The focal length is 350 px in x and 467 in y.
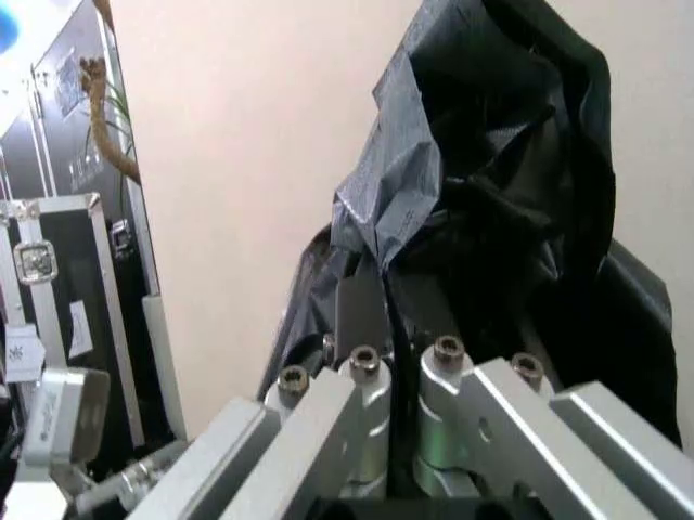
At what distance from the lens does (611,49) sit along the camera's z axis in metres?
0.25

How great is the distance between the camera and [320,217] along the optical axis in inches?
16.81
